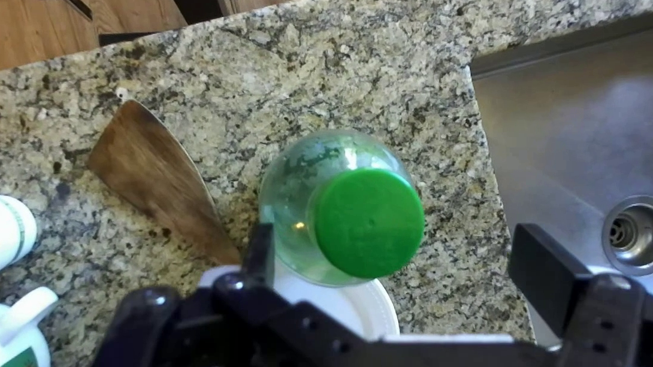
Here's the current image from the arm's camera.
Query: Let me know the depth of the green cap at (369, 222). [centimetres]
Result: 16.1 centimetres
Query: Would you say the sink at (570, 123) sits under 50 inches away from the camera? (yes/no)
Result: yes
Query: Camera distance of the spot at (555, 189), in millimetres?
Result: 625 millimetres
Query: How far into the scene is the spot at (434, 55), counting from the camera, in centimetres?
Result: 42.3 centimetres
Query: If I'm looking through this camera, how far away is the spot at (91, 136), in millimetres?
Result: 386 millimetres
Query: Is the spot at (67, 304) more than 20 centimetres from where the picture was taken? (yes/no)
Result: yes
